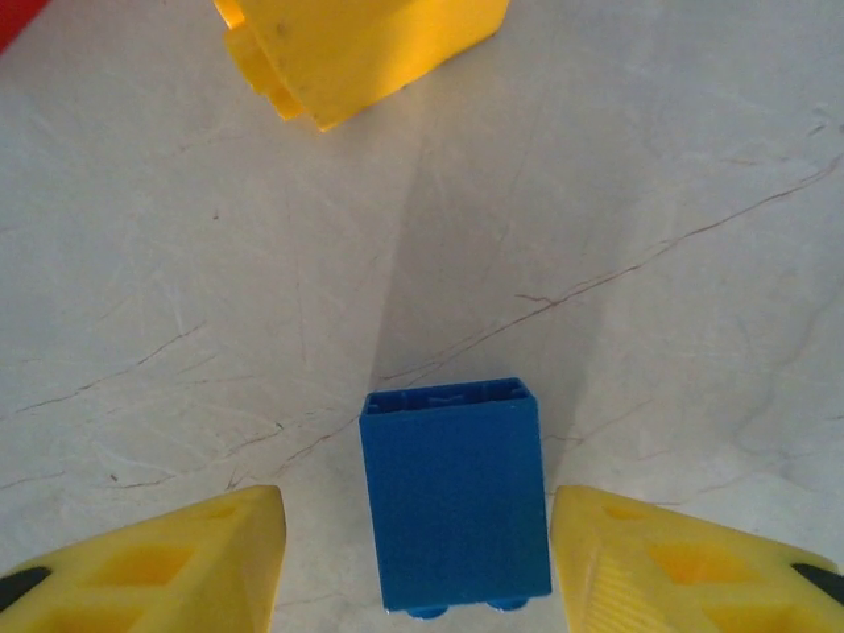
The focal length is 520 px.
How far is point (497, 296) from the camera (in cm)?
10.3
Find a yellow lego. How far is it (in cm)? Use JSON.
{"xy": [323, 58], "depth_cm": 6.9}
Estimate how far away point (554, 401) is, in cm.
10.6
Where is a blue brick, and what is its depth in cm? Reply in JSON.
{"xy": [452, 451], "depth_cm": 9.1}
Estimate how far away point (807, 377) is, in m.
0.105
